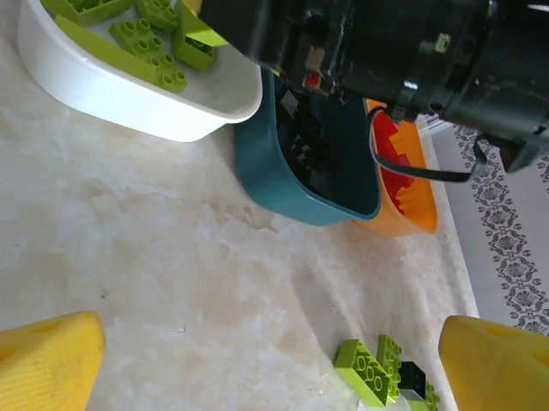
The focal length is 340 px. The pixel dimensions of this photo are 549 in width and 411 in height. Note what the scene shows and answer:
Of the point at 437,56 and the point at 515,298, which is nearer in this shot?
the point at 437,56

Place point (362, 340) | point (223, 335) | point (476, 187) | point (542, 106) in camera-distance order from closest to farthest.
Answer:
point (542, 106) → point (223, 335) → point (362, 340) → point (476, 187)

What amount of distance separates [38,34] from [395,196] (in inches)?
18.94

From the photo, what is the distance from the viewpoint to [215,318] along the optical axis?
0.252 metres

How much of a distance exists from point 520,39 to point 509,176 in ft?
2.495

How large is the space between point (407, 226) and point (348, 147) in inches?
4.72

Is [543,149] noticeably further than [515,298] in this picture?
No

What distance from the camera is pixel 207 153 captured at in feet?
0.977

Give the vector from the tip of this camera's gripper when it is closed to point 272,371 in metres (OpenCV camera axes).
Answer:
(0.002, 0.098, 0.178)

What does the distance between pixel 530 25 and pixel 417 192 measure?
1.266 ft

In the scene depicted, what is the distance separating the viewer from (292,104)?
1.169 ft

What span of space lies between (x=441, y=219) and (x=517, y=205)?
0.652 ft

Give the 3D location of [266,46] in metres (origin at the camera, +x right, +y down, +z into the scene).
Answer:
(-0.001, -0.077, 0.160)

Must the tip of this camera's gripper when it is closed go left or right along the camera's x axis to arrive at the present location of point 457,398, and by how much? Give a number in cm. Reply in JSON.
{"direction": "right", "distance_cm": 4.9}

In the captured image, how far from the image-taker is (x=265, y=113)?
0.276 metres

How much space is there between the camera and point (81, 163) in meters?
0.218

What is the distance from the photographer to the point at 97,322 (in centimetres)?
9.3

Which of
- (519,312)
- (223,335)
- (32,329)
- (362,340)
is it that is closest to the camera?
(32,329)

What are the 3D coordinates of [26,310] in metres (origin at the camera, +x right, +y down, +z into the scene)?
(-0.127, 0.053, 0.174)

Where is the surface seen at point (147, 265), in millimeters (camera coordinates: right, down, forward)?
(-82, 38, 228)

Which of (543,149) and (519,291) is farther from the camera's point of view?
(519,291)

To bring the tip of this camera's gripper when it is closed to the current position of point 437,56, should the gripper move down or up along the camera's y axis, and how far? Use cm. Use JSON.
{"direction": "up", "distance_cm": 10.2}

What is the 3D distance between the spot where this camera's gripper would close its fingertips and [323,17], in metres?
0.130

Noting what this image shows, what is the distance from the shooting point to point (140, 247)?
0.228 metres

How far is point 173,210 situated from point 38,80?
0.117 metres

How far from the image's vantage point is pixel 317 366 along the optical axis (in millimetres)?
310

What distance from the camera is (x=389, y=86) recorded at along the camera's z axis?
0.164m
